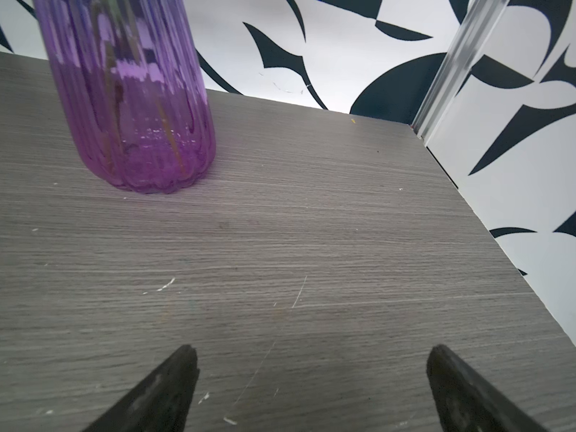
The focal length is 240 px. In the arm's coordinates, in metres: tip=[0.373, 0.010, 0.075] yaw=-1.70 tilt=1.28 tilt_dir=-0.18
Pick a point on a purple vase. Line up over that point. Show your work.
Purple vase: pixel (134, 112)
Where the gripper would land: (293, 399)
Offset right in the picture ≈ -0.127 m
Offset up in the picture ≈ 0.133 m
Picture right, in the arm's axes = (cos(yaw), sin(yaw)) = (cos(-1.70), sin(-1.70)) = (-0.129, -0.992)
Picture up, in the arm's axes = (-sin(yaw), cos(yaw)) = (0.992, -0.129)
Move = offset right × picture right + offset up × picture up = -0.127 × (-0.129, -0.992) + 0.133 × (0.992, -0.129) = (0.148, 0.109) m
Goal = tip + move = (0.373, 0.010) + (0.148, 0.109) = (0.521, 0.119) m
Distance to move = √(0.148² + 0.109²) = 0.184 m
Lined up to begin with (within 0.02 m)? 0.184 ≥ 0.02, so no
